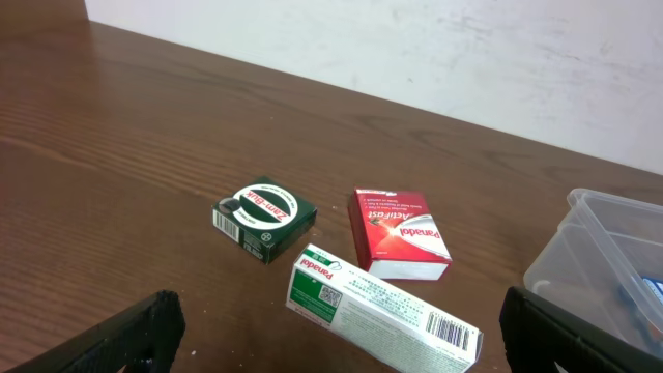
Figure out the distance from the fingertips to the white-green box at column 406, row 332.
Roughly 0.125 m
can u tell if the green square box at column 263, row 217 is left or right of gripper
Left
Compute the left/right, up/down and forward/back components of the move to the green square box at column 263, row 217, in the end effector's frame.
0.058 m left; 0.073 m down; 0.169 m forward
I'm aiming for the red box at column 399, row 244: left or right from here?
Right
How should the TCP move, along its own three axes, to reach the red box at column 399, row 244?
0.054 m right; 0.094 m down; 0.161 m forward
